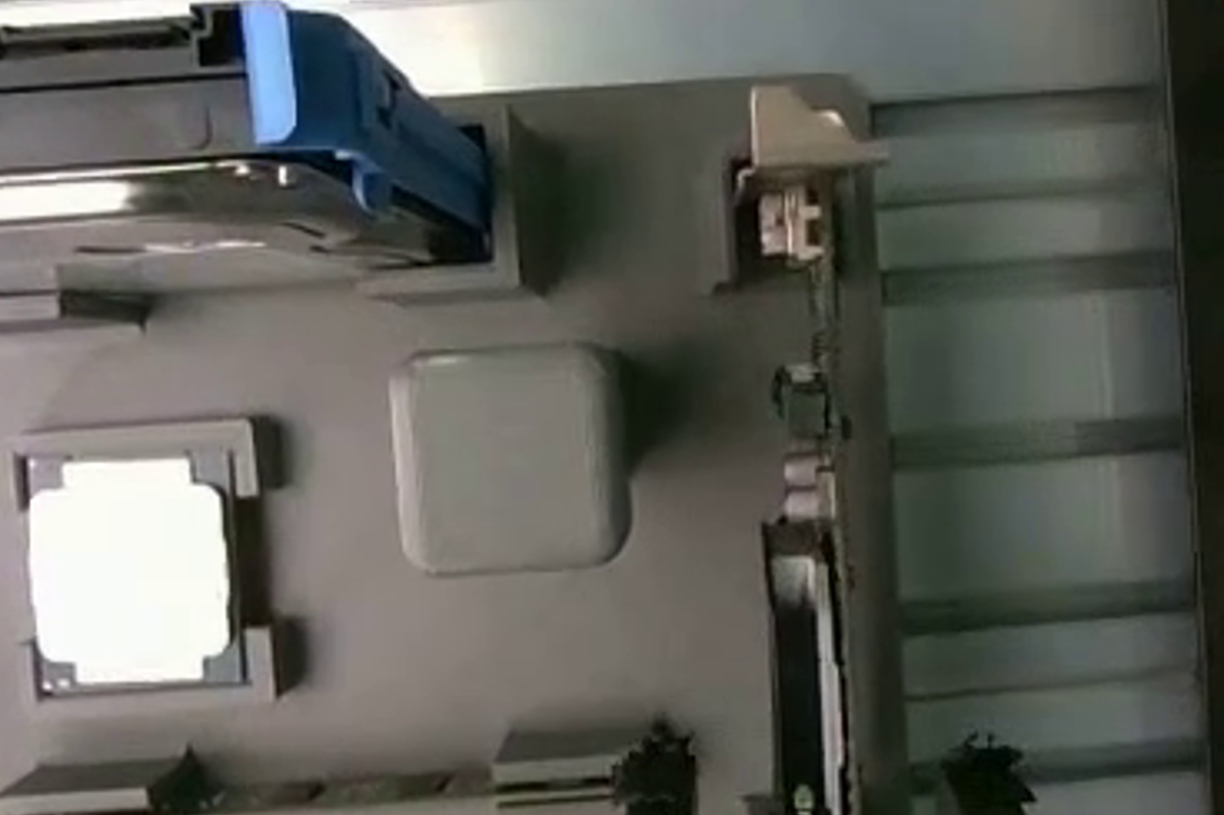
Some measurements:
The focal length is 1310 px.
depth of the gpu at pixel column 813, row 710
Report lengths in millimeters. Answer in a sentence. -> The z-distance from the camera to the gpu at pixel column 813, row 710 is 235 millimeters.
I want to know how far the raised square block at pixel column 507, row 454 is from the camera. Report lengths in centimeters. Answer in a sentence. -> The estimated depth of the raised square block at pixel column 507, row 454 from the camera is 16.7 centimeters.
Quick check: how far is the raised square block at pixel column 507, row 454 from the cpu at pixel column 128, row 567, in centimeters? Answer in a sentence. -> Going straight from the raised square block at pixel column 507, row 454 to the cpu at pixel column 128, row 567 covers 16.6 centimeters.
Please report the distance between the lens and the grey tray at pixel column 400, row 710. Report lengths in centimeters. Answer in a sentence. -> The range from the camera to the grey tray at pixel column 400, row 710 is 30.9 centimeters.
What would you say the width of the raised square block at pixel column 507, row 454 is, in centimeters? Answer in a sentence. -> Measured across, the raised square block at pixel column 507, row 454 comes to 2.9 centimeters.
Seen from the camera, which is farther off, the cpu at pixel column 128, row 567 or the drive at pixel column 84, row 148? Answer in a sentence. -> Given the cpu at pixel column 128, row 567 and the drive at pixel column 84, row 148, the farther one from the lens is the cpu.
